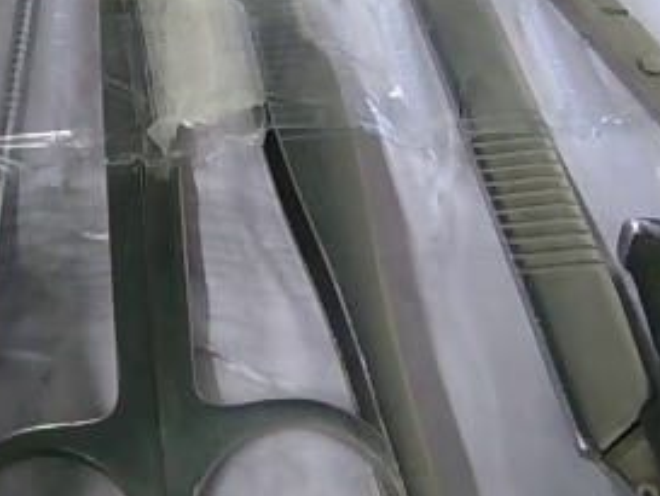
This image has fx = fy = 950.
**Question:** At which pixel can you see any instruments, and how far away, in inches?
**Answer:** (153, 267), 4.0 inches

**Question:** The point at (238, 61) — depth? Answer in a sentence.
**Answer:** The point at (238, 61) sits 4.6 inches from the camera.

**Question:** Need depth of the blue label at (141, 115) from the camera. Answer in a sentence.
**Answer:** I can't answer that: there isn't a blue label in the photo.

